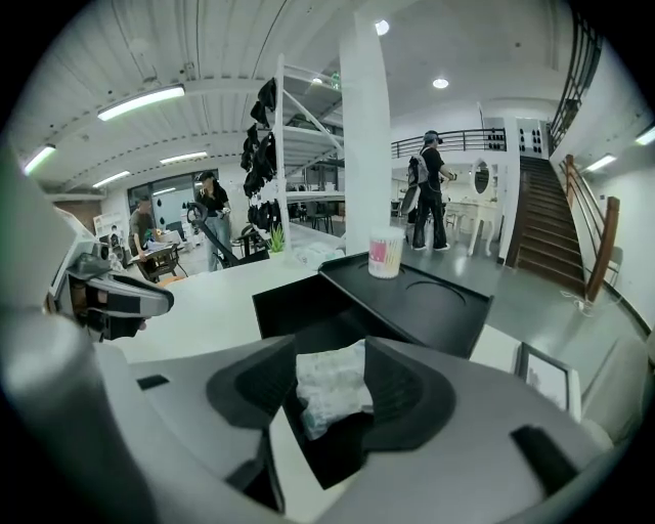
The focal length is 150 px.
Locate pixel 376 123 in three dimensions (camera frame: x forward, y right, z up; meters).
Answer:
(0.770, 0.294, 0.884)

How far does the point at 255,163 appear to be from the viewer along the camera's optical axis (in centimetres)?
94.6

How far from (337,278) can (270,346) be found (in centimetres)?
18.0

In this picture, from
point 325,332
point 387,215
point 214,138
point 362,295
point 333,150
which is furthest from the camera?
point 214,138

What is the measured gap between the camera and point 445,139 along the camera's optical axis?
3709 millimetres

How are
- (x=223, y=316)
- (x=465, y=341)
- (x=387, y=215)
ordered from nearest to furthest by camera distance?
(x=465, y=341), (x=223, y=316), (x=387, y=215)

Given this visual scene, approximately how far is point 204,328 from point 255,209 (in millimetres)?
1790

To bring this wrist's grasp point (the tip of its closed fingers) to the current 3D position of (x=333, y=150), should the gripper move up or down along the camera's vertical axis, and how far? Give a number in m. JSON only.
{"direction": "up", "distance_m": 1.062}

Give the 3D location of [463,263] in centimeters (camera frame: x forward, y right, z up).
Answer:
(165.6, 174.0, -2.5)

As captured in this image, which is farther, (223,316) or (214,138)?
(214,138)

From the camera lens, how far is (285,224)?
0.939 meters

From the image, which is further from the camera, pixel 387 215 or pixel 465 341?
pixel 387 215

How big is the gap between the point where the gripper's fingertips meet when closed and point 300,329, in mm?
147

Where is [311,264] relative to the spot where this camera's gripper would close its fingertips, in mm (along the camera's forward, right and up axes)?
(343, -47, 44)

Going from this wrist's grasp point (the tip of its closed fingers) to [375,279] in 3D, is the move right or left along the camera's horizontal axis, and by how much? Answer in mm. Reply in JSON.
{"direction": "right", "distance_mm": 78}

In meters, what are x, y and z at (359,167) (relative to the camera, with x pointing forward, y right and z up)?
(0.902, 0.192, 0.611)

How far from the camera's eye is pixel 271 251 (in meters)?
0.488

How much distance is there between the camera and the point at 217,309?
0.907ft

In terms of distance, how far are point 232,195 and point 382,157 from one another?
5.287 metres

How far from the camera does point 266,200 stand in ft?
3.640

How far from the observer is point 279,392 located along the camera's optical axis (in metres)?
0.072

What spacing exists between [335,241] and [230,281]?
1.078 m

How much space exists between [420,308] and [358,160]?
1.017 meters

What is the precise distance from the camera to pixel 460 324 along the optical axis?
0.132m

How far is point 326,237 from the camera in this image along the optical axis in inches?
59.61

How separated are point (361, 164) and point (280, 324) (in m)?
1.017
